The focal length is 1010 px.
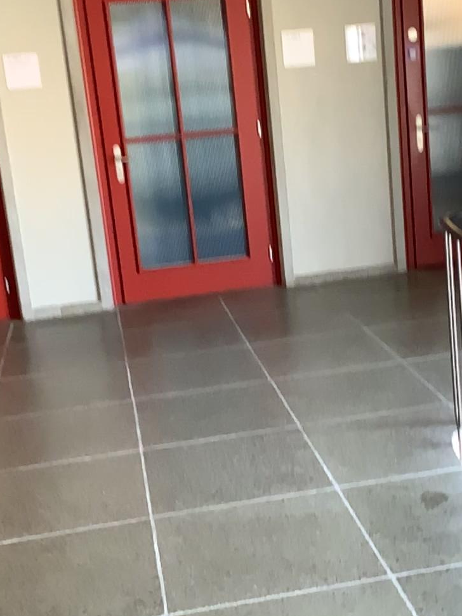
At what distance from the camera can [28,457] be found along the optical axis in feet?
14.3

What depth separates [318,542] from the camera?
3367 mm

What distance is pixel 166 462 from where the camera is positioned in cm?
416

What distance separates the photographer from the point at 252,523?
3.54 metres

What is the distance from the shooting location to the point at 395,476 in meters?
3.82

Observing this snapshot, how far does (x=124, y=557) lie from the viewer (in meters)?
3.39
